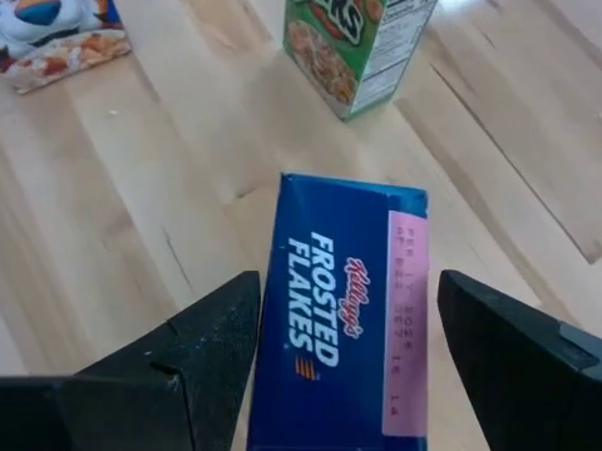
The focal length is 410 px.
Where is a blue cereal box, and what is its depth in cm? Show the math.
Pixel: (339, 400)
Opposite edges: (263, 312), (425, 316)
Apparent size = √((425 − 263)² + (316 − 312)²) = 162 px
True size ≈ 4.0 cm
Distance = focal length × true size / apparent size = 410 × 4.0 / 162 = 10.1 cm
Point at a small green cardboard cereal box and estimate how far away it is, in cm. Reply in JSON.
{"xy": [350, 36], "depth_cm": 20.8}
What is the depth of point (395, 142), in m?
0.262
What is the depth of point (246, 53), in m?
0.272
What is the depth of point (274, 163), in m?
0.247
